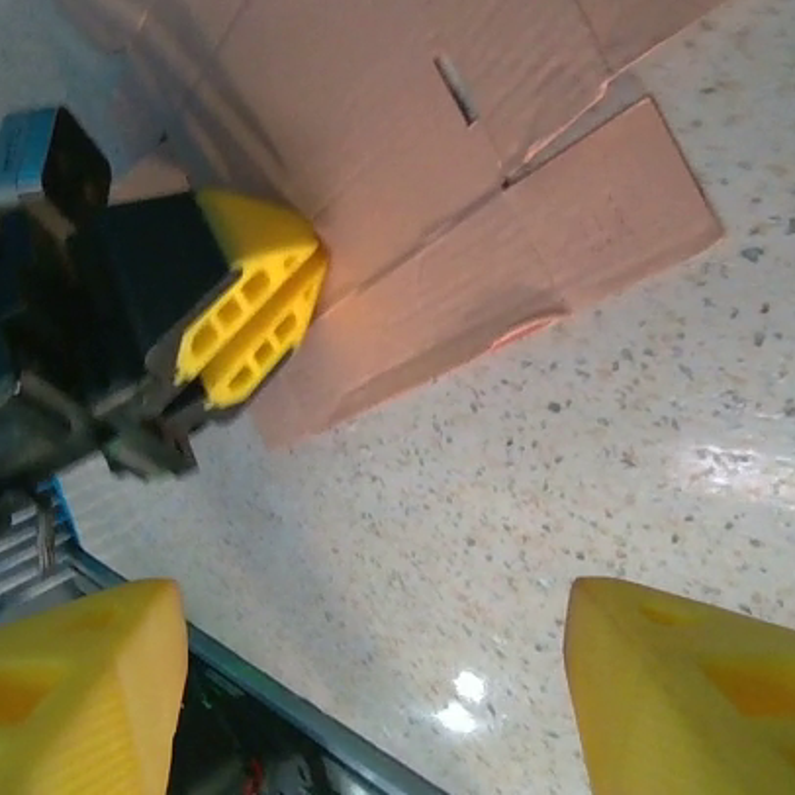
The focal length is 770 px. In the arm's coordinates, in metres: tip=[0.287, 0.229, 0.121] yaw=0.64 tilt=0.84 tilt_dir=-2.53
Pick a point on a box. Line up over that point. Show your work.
Box: pixel (517, 91)
Where the gripper would land: (771, 343)
Error right in the image ≈ -0.070 m
Error up in the image ≈ 0.046 m
Image right, in the arm's axes = (cos(yaw), sin(yaw)) = (cos(0.64), sin(0.64)) = (0.802, 0.597)
Image up, in the arm's axes = (-sin(yaw), cos(yaw)) = (-0.597, 0.802)
Move = error right × image right + error up × image up = -0.070 × (0.802, 0.597) + 0.046 × (-0.597, 0.802) = (-0.084, -0.005) m
Target = tip + move = (0.287, 0.229) + (-0.084, -0.005) = (0.203, 0.224) m
Distance to move = √((-0.084)² + (-0.005)²) = 0.084 m
Already lined up (within 0.02 m)? 0.084 ≥ 0.02, so no
